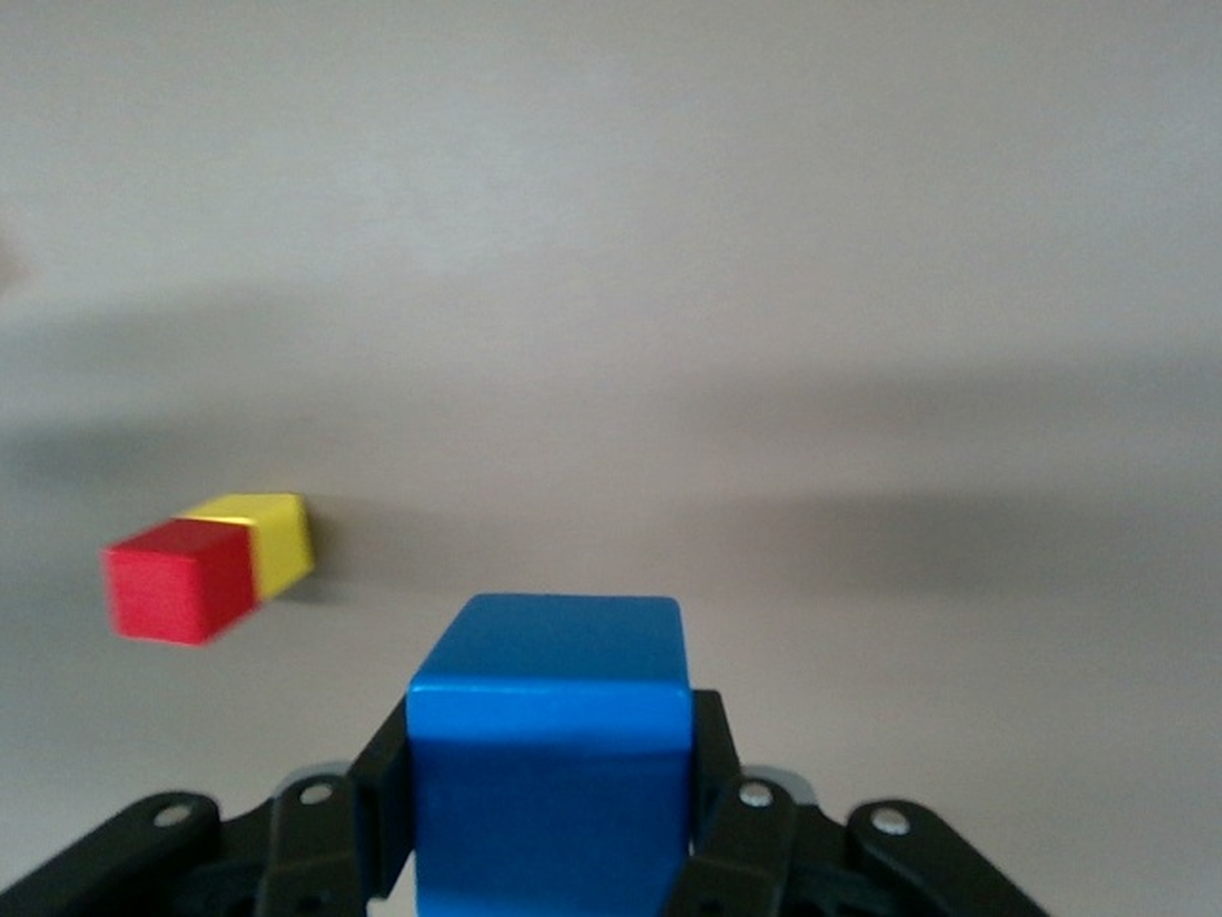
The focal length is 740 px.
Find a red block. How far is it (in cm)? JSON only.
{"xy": [180, 577], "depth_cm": 35.2}
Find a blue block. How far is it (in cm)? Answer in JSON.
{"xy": [548, 705], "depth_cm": 12.7}
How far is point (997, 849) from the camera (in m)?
0.433
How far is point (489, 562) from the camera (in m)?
0.434
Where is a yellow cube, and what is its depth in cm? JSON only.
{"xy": [273, 516], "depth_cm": 41.6}
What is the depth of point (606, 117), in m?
0.363
